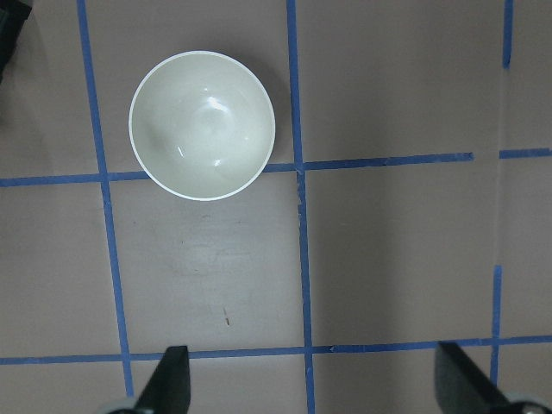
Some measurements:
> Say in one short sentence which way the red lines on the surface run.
The lines are blue, not red, and they run both across and up and down the photo.
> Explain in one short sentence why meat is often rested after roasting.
Resting helps the meat keep its juices when it is cut.
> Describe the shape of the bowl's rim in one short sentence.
The bowl's rim is round.
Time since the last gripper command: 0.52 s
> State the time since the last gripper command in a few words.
0.52 seconds
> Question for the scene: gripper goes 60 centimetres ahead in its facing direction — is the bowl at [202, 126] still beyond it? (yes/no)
No
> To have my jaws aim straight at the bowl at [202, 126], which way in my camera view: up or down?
Up
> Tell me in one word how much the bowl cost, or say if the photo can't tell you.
Unknown
